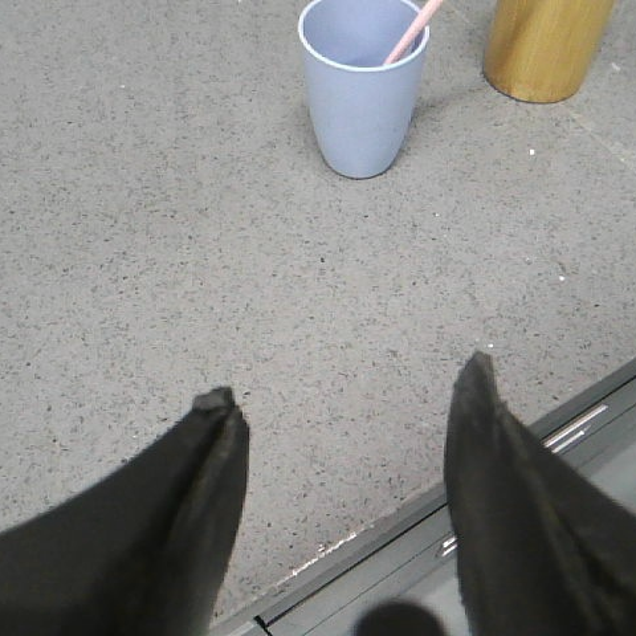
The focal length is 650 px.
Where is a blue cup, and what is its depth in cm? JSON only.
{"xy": [362, 100], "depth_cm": 38.6}
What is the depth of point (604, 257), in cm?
42.9
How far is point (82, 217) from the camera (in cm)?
44.0
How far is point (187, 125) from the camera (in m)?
0.490
